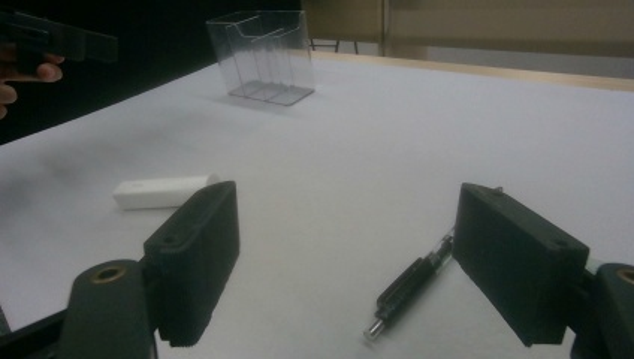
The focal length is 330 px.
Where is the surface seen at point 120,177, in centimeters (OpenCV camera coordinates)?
(-20.0, -0.4, 33.1)

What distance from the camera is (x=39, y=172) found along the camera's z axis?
360 millimetres

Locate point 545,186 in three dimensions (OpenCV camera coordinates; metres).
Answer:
(0.172, 0.004, 0.241)

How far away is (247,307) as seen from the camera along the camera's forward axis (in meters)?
0.192

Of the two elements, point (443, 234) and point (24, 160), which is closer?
point (443, 234)

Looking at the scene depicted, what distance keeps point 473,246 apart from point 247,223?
0.630 feet

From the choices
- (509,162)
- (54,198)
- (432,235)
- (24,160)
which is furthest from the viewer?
(24,160)

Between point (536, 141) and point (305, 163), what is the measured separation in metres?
0.208

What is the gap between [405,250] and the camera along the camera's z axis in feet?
0.690

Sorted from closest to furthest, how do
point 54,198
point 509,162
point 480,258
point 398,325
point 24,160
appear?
point 480,258, point 398,325, point 509,162, point 54,198, point 24,160

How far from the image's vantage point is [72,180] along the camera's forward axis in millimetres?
337

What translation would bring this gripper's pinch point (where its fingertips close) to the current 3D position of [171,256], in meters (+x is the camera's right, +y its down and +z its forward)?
(-0.038, 0.007, -0.047)

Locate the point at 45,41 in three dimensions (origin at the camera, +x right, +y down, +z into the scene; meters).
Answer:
(-0.196, -0.101, 0.234)

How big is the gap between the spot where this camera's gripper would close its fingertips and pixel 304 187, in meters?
0.166

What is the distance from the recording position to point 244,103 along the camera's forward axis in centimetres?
44.6

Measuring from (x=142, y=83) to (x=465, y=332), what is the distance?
0.687 metres

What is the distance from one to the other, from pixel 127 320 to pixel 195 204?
0.038 meters

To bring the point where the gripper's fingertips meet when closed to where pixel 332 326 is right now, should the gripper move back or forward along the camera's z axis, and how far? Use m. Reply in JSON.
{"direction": "forward", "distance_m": 0.064}

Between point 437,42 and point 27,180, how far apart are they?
1.818 m

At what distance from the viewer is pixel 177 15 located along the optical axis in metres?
0.649

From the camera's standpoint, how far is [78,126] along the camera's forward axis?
456 mm

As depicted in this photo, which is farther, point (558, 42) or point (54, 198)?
point (558, 42)

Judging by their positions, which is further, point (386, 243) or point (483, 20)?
point (483, 20)

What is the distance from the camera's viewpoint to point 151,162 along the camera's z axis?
34.7 cm

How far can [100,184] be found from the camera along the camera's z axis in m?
0.323

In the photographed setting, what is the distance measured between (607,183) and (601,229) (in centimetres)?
5.4

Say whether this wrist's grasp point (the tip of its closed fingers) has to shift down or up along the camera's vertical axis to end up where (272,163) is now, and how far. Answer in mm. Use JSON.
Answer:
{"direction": "up", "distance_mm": 25}
